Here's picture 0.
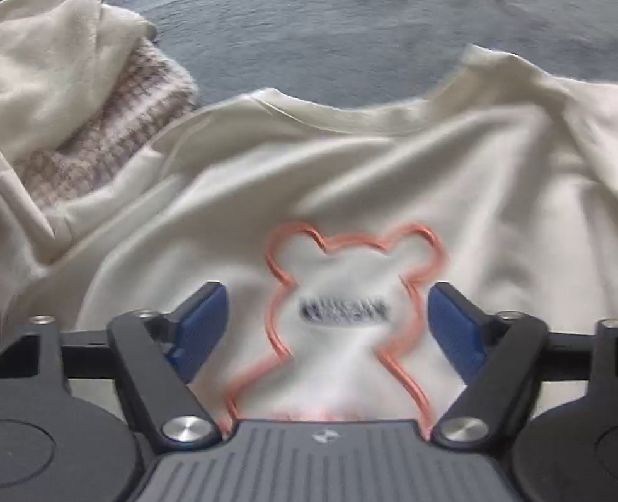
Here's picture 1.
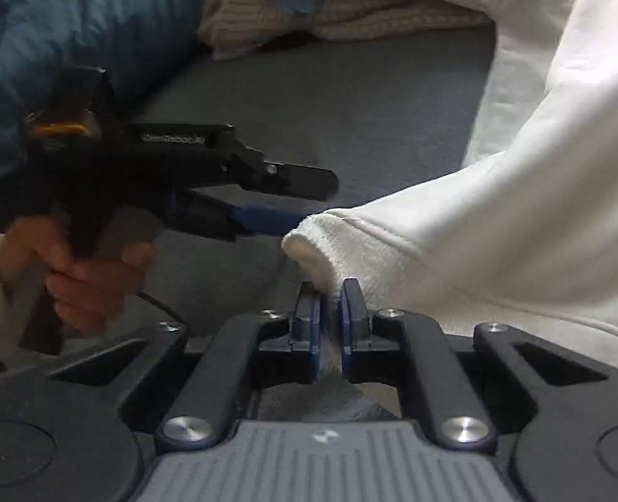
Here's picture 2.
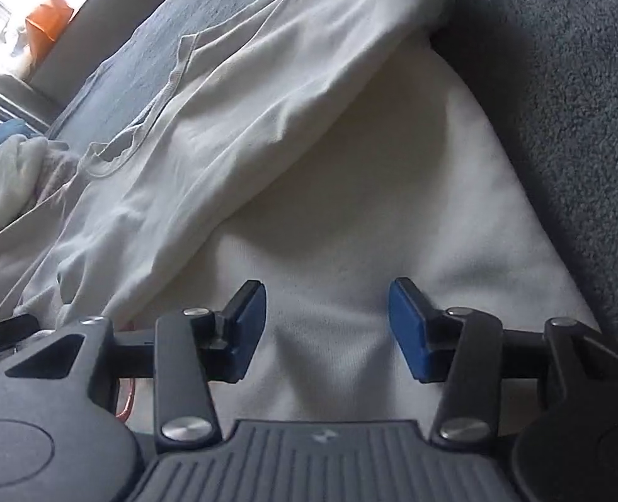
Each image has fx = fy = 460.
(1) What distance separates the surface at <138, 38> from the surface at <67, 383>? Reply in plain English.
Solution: approx 853 mm
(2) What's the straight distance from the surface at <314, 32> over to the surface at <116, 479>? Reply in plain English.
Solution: 227 mm
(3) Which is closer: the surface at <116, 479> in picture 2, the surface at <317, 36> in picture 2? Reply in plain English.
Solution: Going with the surface at <116, 479> in picture 2.
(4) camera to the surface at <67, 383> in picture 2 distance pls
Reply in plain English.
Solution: Maybe 67 mm.
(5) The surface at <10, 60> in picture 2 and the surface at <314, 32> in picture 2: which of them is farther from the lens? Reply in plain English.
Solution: Farther: the surface at <10, 60> in picture 2
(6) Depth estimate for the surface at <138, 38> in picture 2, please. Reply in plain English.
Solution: It's 766 mm away.
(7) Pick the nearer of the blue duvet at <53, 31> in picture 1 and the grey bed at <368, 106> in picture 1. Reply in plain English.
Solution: That would be the grey bed.
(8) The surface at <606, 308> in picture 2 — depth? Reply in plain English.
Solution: It's about 103 mm away.
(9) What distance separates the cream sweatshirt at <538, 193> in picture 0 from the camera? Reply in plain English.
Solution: Close to 252 mm.
